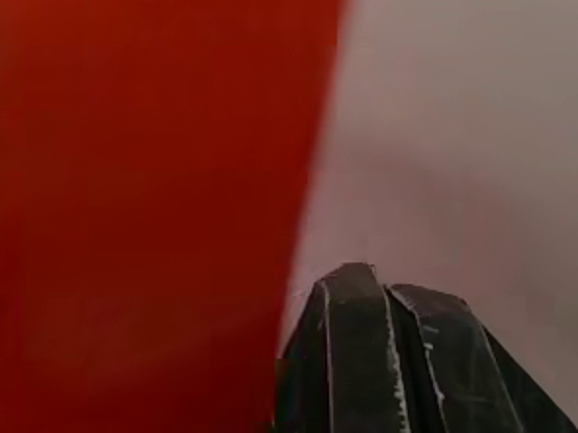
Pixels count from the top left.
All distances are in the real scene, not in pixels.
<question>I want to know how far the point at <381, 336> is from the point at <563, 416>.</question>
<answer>Looks like 1.8cm.</answer>
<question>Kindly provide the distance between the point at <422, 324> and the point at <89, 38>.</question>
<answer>My estimate is 4.3cm.</answer>
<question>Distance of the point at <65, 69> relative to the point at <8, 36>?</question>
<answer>Roughly 0.6cm.</answer>
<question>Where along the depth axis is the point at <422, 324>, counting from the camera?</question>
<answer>Approximately 7.6cm.</answer>
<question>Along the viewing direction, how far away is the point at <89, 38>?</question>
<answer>Close to 7.7cm.</answer>
